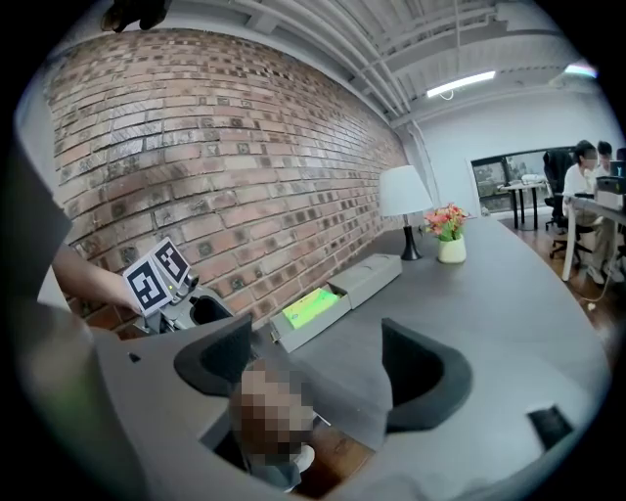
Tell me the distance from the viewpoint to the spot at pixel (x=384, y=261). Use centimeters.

46.6 centimeters.

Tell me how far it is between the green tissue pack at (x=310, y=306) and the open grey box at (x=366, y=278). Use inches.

7.0 inches.

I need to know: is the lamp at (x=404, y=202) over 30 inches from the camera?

No.

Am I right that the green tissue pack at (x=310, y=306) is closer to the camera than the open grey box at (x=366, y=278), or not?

Yes.

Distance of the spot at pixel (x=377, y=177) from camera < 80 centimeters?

No.

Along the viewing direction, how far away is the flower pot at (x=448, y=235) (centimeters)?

38.6 centimeters.

